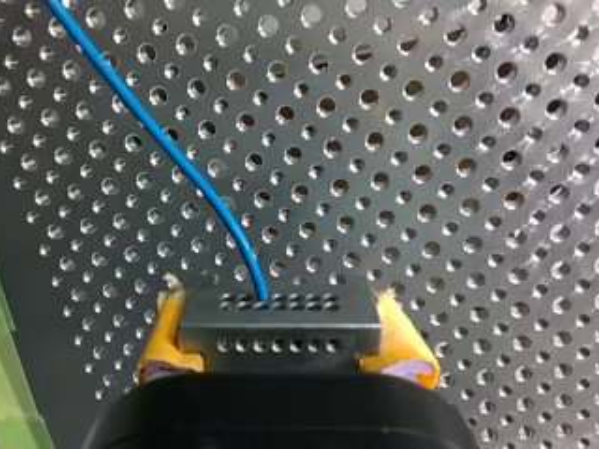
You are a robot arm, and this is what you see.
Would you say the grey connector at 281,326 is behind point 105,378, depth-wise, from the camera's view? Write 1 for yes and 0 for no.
0

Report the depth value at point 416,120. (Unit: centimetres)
approx. 26.8 centimetres

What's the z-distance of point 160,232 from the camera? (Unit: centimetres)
approx. 30.2 centimetres

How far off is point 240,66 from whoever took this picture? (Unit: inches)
approx. 10.5 inches

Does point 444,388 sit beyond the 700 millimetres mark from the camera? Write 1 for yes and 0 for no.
0

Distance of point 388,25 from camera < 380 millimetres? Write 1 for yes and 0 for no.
1

